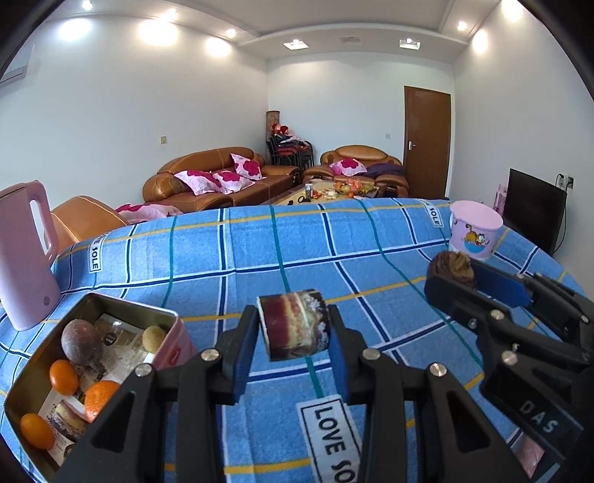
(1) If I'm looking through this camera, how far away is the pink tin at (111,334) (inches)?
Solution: The depth is 7.3 inches.
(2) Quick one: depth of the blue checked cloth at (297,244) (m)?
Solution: That's 0.326 meters.
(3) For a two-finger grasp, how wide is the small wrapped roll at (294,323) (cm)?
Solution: I'd put it at 2.9 centimeters.
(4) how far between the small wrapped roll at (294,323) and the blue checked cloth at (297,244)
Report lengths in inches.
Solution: Roughly 9.3 inches in a straight line.
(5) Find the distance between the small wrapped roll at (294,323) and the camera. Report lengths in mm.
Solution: Somewhere near 95 millimeters.
